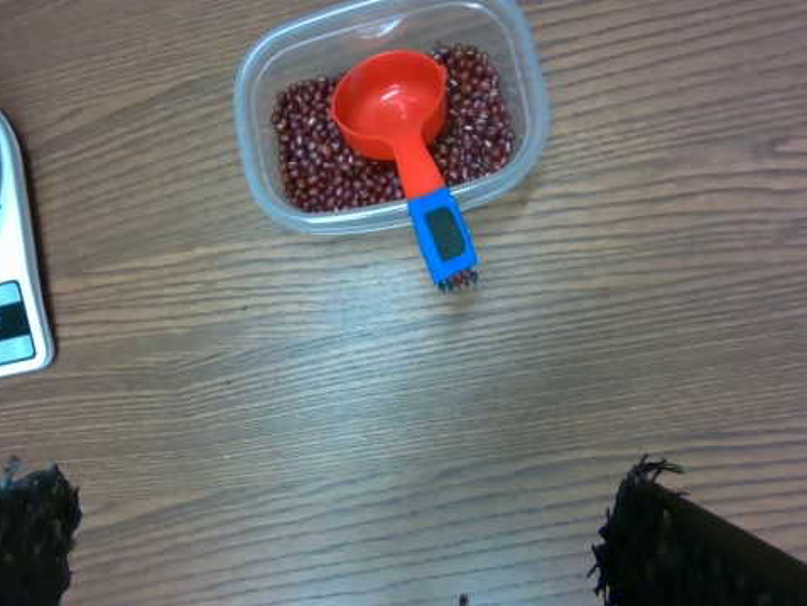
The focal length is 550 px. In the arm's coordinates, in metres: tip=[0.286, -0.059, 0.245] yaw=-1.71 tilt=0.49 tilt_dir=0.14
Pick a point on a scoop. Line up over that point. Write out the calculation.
Scoop: pixel (389, 103)
Spot straight below the gripper: (408, 374)
Error right in the image ≈ -0.011 m
Error up in the image ≈ 0.165 m
Image right, in the arm's axes = (cos(yaw), sin(yaw)) = (cos(-1.71), sin(-1.71)) = (-0.139, -0.990)
Image up, in the arm's axes = (-sin(yaw), cos(yaw)) = (0.990, -0.139)
Move = error right × image right + error up × image up = -0.011 × (-0.139, -0.990) + 0.165 × (0.990, -0.139) = (0.165, -0.012) m
Goal = tip + move = (0.286, -0.059) + (0.165, -0.012) = (0.451, -0.071) m
Length of the move = √(0.165² + (-0.012)²) = 0.165 m
Lined up to begin with (within 0.02 m)? 0.165 ≥ 0.02, so no
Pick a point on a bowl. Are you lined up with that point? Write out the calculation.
Bowl: pixel (331, 39)
Spot straight below the gripper: (408, 374)
Error right in the image ≈ -0.040 m
Error up in the image ≈ 0.188 m
Image right, in the arm's axes = (cos(yaw), sin(yaw)) = (cos(-1.71), sin(-1.71)) = (-0.139, -0.990)
Image up, in the arm's axes = (-sin(yaw), cos(yaw)) = (0.990, -0.139)
Move = error right × image right + error up × image up = -0.040 × (-0.139, -0.990) + 0.188 × (0.990, -0.139) = (0.192, 0.013) m
Goal = tip + move = (0.286, -0.059) + (0.192, 0.013) = (0.478, -0.046) m
Length of the move = √(0.192² + 0.013²) = 0.192 m
Lined up (within 0.02 m)? 0.192 ≥ 0.02, so no
